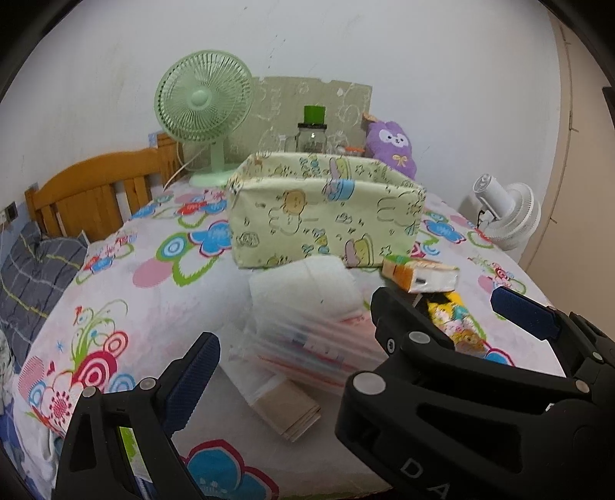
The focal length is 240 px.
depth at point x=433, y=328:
7.4 centimeters
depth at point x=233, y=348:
15.7 centimeters
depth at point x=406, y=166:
54.4 centimeters
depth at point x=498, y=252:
32.3 centimeters
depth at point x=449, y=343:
6.6 centimeters
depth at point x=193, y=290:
21.7 centimeters
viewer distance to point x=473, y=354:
13.9 centimeters
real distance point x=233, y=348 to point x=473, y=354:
17.9 centimeters
